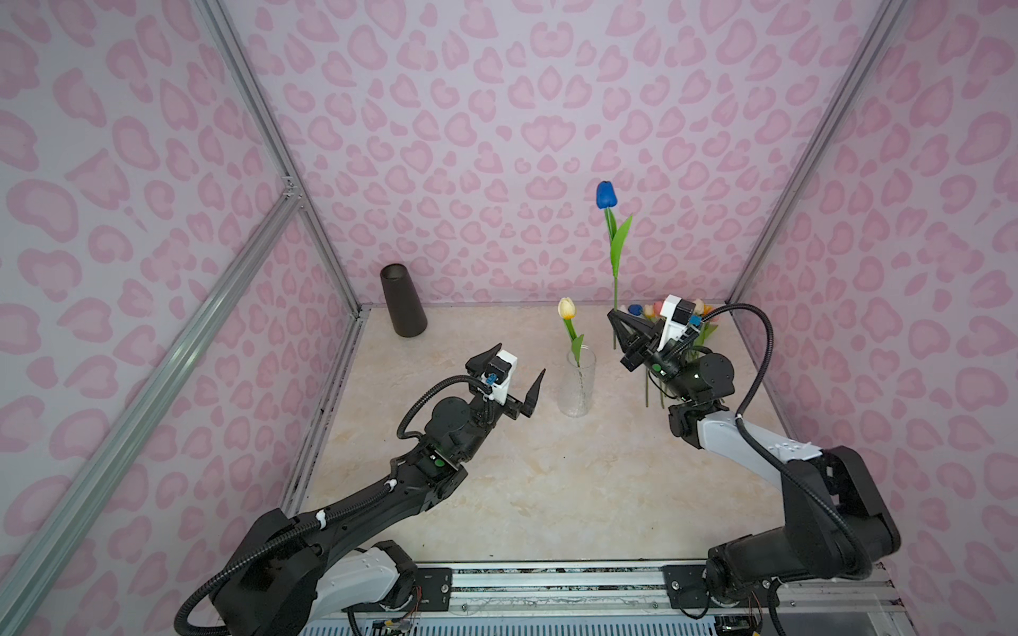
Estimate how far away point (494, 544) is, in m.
0.80
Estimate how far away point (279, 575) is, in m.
0.41
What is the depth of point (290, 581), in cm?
40.1
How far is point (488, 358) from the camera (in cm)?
71.2
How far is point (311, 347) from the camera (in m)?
1.04
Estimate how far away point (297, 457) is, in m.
0.97
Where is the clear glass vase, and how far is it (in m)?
(577, 387), 0.897 m
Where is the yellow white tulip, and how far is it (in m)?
(567, 308), 0.798 m
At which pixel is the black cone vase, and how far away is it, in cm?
(409, 319), 111.6 cm
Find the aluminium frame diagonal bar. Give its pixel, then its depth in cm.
(138, 412), 54.9 cm
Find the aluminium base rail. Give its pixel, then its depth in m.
(423, 588), 0.751 m
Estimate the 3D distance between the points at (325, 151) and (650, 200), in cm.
78.1
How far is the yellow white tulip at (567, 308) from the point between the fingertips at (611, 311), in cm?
10.0
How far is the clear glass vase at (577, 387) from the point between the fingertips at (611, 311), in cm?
23.4
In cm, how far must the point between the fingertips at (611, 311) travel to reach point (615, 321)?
2.1
